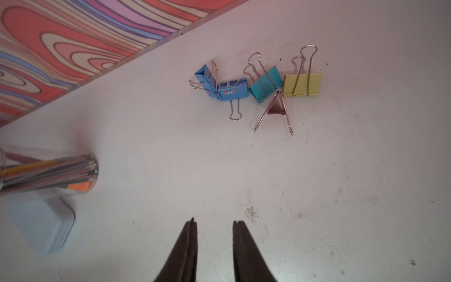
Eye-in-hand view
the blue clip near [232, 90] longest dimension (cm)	5.1
